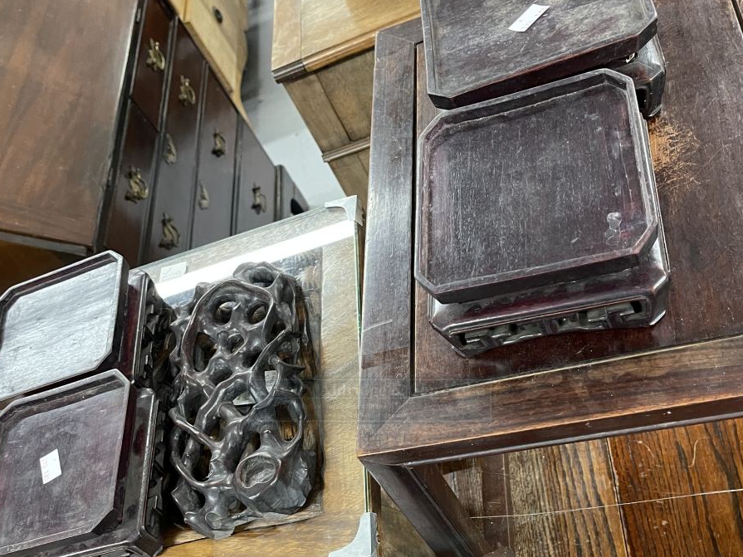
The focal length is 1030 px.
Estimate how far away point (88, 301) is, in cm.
114.8
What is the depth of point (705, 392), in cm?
80.5
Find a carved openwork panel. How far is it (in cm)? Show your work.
Location: (242, 403)
Edge pixels: (232, 533), (249, 264)
Apparent size = sqrt((249 - 232)^2 + (533 - 264)^2) = 270 px
True size: about 27.8 cm
Depth = focal length * true size / apparent size = 1030 * 27.8 / 270 = 106.1 cm
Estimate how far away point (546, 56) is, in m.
0.890
